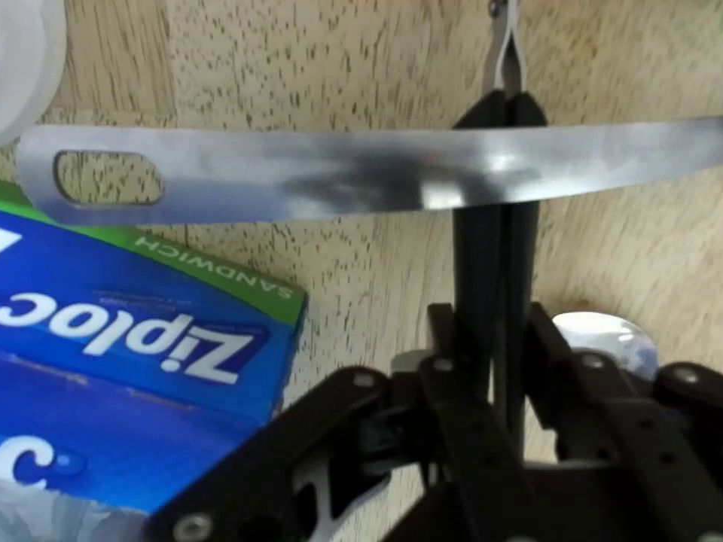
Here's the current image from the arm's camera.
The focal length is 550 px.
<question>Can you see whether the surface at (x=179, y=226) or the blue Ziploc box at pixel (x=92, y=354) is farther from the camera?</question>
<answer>The surface at (x=179, y=226)</answer>
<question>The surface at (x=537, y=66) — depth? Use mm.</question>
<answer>167mm</answer>
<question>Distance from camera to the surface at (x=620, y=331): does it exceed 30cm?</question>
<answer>No</answer>
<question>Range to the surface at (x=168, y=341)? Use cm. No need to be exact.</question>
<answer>15cm</answer>
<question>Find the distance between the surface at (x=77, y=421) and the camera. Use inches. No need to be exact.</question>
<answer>5in</answer>
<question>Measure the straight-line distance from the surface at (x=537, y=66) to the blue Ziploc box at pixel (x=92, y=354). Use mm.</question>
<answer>148mm</answer>
